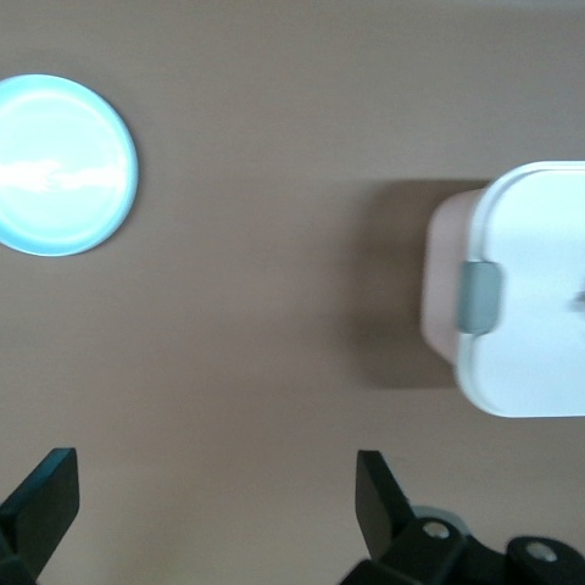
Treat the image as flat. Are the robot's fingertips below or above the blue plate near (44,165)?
Below.
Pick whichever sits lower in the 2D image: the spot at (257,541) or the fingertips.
The spot at (257,541).
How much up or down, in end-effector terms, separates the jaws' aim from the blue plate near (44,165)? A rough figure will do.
Up by 174 mm.
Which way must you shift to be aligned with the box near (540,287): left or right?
Right.
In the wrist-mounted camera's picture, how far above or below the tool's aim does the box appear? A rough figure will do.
Up by 49 mm.
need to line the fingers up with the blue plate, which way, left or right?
Left.
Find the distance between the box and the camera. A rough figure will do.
About 419 mm.
